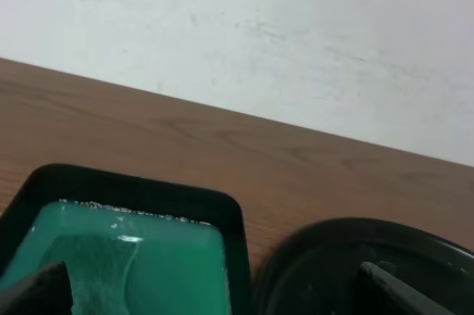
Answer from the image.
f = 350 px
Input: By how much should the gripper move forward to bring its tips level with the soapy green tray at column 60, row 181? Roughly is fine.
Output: 20 cm
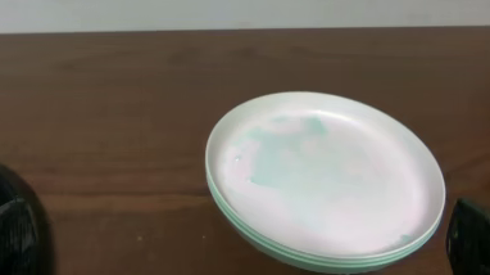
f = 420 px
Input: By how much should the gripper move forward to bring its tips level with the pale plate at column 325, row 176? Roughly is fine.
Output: 21 cm
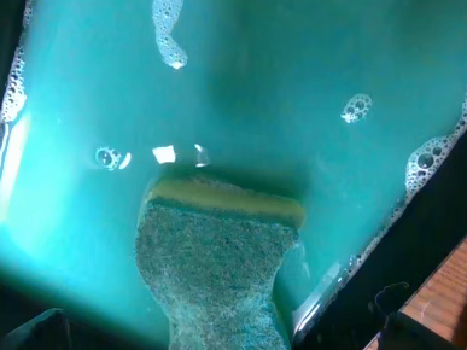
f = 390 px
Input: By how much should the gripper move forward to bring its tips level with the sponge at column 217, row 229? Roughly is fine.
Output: 6 cm
